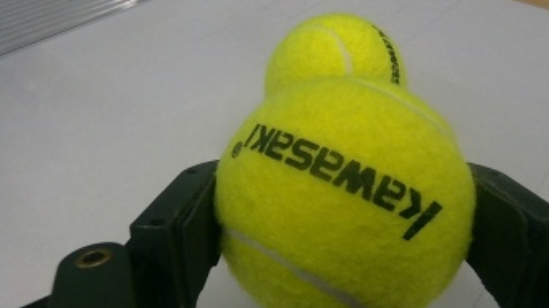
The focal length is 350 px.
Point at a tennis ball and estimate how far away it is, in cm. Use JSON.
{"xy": [344, 189], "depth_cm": 5.8}
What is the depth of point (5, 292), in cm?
13.6
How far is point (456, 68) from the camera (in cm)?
23.6
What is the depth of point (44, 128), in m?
0.196
